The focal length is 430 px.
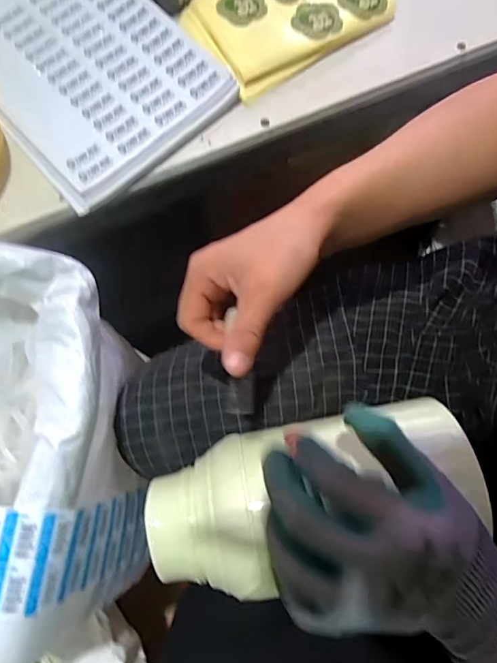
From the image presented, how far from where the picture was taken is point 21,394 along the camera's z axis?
1.302ft

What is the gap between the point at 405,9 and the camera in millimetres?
488

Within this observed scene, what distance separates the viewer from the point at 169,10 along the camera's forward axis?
0.484 meters

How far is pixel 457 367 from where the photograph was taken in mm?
386

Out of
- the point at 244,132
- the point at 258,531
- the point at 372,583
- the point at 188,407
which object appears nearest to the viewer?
the point at 372,583

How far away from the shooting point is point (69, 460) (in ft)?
1.086

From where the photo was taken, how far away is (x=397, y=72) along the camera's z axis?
47.8 centimetres

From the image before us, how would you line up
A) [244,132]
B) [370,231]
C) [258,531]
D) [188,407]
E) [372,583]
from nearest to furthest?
[372,583] < [258,531] < [370,231] < [188,407] < [244,132]

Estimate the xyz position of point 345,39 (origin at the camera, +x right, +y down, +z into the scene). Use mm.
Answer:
(107, -319, 472)

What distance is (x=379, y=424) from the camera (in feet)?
0.884

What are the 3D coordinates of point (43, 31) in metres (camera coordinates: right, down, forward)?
(-0.222, -0.325, 0.468)

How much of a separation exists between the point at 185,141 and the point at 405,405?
338mm

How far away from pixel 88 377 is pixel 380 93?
426 mm

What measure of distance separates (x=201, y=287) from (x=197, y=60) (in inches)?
11.41

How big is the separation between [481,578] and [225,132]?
0.435 metres

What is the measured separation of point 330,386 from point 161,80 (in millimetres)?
360

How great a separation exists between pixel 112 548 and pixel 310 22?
57.7cm

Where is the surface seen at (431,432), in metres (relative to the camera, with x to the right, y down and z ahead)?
(0.140, 0.077, 0.327)

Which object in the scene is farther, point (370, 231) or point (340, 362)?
point (340, 362)

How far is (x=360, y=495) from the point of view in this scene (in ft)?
0.750

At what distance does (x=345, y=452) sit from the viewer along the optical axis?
0.322 m

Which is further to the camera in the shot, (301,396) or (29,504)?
(301,396)
